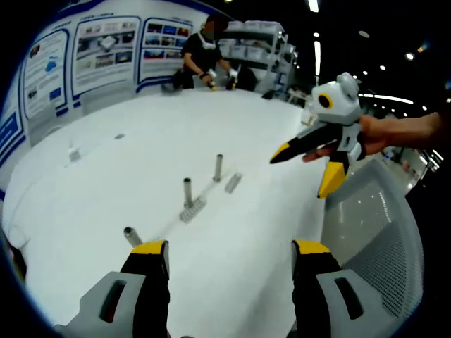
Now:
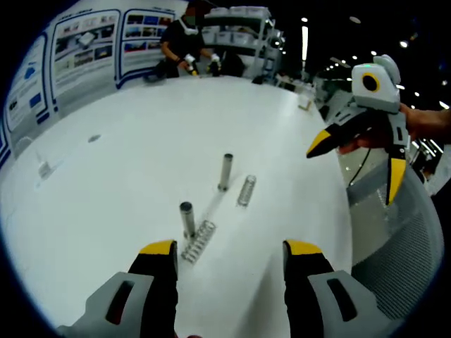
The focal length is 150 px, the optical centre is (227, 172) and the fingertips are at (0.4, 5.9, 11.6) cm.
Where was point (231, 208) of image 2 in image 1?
[219, 193]
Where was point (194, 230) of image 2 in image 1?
[191, 200]
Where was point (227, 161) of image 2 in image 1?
[219, 159]
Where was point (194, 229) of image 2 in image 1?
[191, 199]
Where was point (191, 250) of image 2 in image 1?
[186, 214]
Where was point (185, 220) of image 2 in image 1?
[186, 191]
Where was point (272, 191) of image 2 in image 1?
[253, 185]
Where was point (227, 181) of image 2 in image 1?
[219, 174]
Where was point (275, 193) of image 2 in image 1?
[256, 187]
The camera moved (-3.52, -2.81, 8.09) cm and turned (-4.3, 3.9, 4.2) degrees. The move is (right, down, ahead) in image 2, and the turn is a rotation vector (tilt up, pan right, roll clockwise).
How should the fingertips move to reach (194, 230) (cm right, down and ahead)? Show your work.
In image 1: (191, 200)
Lens distortion: too large to triangulate
Depth by eye ~ 14.6 cm
Right of the camera ~ -3.5 cm
Down from the camera ~ 6.1 cm
Offset = (right, down, depth) - fingertips = (-3.5, 6.1, 14.6) - (0.4, 5.9, 11.6) = (-3.9, 0.2, 3.0) cm
If I closed now, would that point be between the fingertips? no
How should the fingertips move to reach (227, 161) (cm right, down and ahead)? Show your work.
In image 1: (219, 159)
Lens distortion: small
Corrected for the turn = (219, 159) rotated by (4.3, -3.9, -4.2) degrees = (207, 148)
Shift in x = 207 - 227 = -20 px
Pixels from centre = 207 - 227 = -20 px
Depth = (focal length * move right - pixels from centre * move ahead) / shift = (150 * (-3.52) - (-20) * 8.09) / (-20) = (-528 - (-161.8)) / (-20) = -366.2 / (-20) = 18.3 cm
Right of the camera = (x - centre x) * depth / focal length = (227 - 227) * 18.3 / 150 = 0.0 cm
Down from the camera = (y - centre y) * depth / focal length = (161 - 172) * 18.3 / 150 = -1.3 cm
Offset = (right, down, depth) - fingertips = (0.0, -1.3, 18.3) - (0.4, 5.9, 11.6) = (-0.4, -7.2, 6.7) cm
If I closed now, would that point be between the fingertips? no
